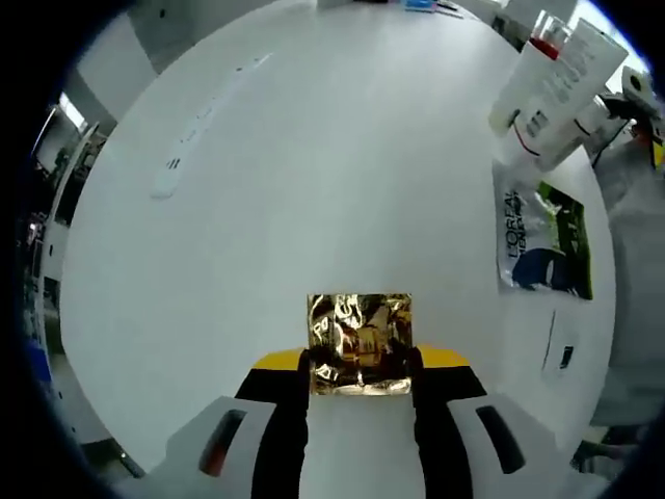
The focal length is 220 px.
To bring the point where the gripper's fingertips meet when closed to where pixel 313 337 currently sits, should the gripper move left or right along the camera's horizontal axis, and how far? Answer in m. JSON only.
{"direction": "left", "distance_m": 0.022}

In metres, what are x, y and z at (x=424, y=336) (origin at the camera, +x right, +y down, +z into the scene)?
(0.046, 0.053, 0.132)

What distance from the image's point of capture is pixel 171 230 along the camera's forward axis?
0.153 metres

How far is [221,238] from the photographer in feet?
0.493

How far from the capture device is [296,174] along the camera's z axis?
0.530ft

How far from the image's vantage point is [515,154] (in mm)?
151

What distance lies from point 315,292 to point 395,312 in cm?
5.2

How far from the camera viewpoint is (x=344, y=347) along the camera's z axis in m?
0.120

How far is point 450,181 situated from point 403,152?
0.045 meters

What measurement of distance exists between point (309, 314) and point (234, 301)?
59 mm

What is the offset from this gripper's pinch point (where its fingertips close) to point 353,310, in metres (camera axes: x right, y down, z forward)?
(0.003, -0.018, 0.003)

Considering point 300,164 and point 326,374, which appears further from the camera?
point 300,164

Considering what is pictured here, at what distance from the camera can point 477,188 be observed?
15.8 cm

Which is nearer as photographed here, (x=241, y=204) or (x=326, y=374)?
(x=326, y=374)

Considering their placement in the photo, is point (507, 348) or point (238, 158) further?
point (238, 158)

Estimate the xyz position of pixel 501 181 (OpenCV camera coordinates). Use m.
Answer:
(0.134, -0.067, 0.159)

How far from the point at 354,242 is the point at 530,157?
7.21 inches

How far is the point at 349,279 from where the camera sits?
142 mm

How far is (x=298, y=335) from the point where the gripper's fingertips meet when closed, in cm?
3.4

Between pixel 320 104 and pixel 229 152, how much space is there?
4.04 inches

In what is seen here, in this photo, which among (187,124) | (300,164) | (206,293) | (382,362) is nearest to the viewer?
(382,362)

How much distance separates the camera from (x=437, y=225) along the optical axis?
0.492ft

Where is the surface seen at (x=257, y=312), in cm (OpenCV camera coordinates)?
(-6.6, 3.9, 13.7)

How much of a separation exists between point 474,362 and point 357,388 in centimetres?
8.4

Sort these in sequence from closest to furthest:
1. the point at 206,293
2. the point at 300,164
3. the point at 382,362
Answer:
the point at 382,362 → the point at 206,293 → the point at 300,164

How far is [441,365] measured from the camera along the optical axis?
0.079 meters

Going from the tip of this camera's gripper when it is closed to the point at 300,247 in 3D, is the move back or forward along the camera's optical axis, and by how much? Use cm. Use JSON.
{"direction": "forward", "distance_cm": 2.3}
